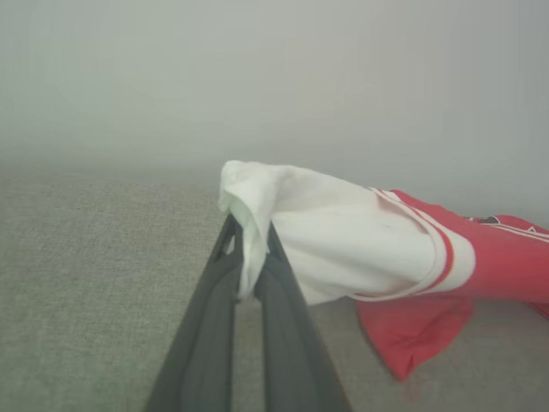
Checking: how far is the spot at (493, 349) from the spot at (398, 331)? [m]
They're about 0.073 metres apart.
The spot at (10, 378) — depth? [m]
It's roughly 0.125 metres from the lens.
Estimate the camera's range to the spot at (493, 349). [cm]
That's 20.6 centimetres.
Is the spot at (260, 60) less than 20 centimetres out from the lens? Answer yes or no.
No.
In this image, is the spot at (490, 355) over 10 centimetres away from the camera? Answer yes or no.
Yes.
